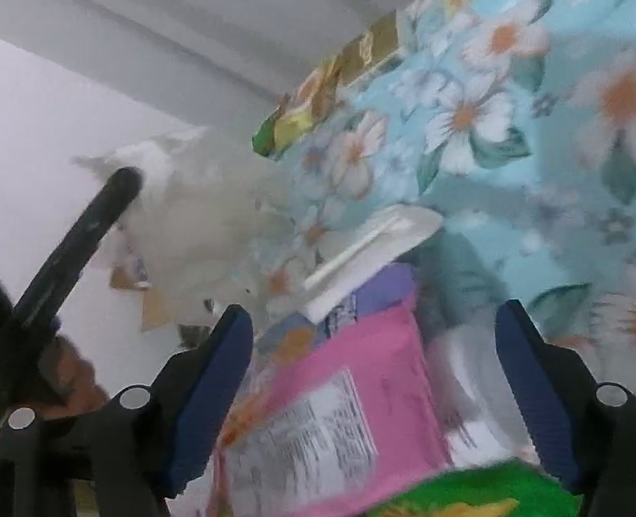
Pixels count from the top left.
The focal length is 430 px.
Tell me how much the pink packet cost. The photo can't tell me what the pink packet cost.
Estimate the distance that separates the pink packet near x=345, y=409 and point x=166, y=471. 5in
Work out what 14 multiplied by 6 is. 14 multiplied by 6 is 84.
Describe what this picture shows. A slightly blurry view past a gripper's open black and dark blue jaws shows a pile of colourful packets and plastic wrapping beside light blue floral fabric, with a pale wall behind.
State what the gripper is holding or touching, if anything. The gripper doesn't appear to be holding anything, as its jaws are open with packets lying beyond them.
